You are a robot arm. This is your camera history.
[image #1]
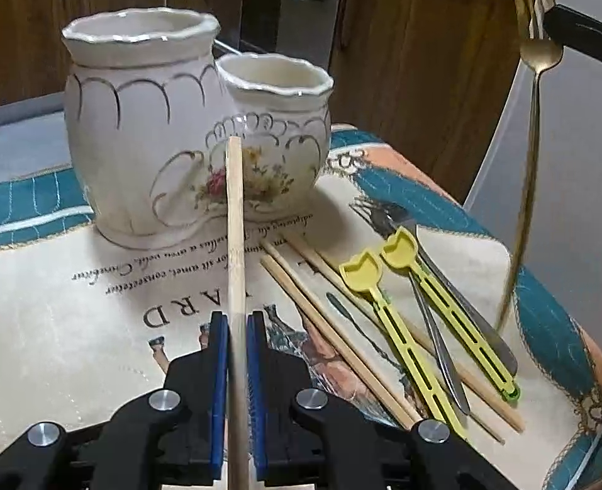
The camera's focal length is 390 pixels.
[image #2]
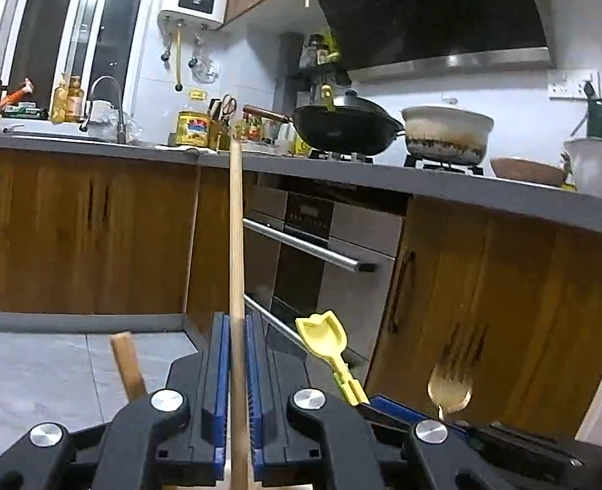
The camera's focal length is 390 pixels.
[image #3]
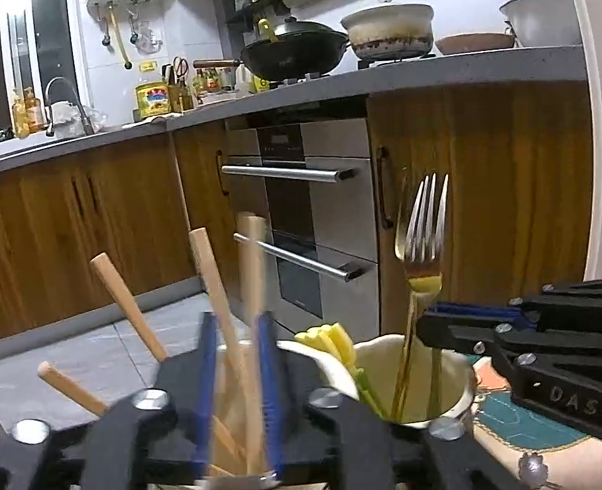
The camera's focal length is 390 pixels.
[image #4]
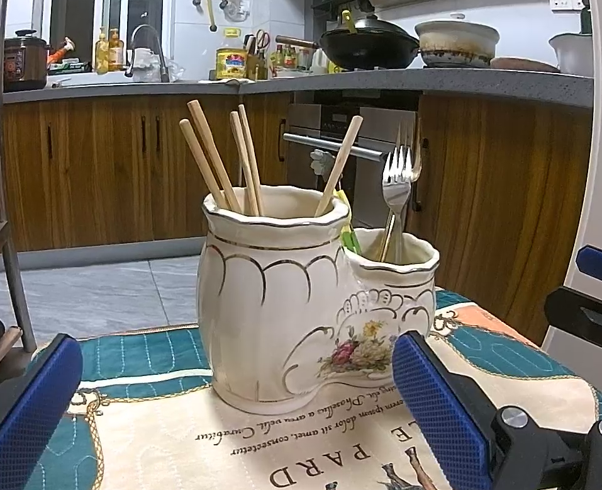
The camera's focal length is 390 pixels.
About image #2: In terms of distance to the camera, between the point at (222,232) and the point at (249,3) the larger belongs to the point at (249,3).
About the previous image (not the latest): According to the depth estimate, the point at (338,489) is 5.9 cm from the camera.
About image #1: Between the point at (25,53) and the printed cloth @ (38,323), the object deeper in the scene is the point at (25,53).
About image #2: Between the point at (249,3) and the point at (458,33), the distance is 102.5 cm.
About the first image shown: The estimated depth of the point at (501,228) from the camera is 43.9 cm.
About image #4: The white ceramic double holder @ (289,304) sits 20.0 cm from the camera.
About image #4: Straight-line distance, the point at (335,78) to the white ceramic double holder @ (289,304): 86.9 cm.
